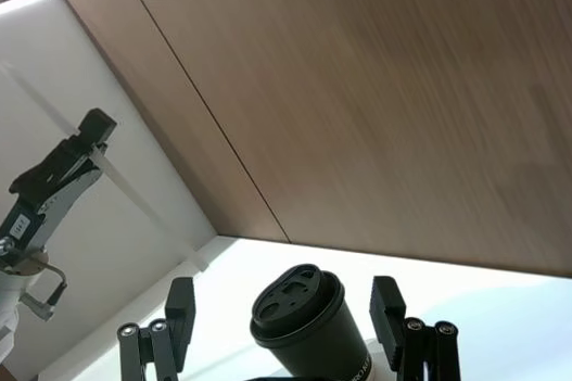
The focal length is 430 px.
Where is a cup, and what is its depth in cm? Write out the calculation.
Pixel: (314, 320)
Edges: (266, 348), (352, 315)
Apparent size = √((352 - 266)² + (348 - 315)²) = 92 px
Actual size ≈ 7.8 cm
Distance from the camera = focal length × actual size / apparent size = 430 × 7.8 / 92 = 36.5 cm
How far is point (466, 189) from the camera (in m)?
0.391
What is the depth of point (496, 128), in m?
0.332
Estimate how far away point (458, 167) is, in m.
0.383
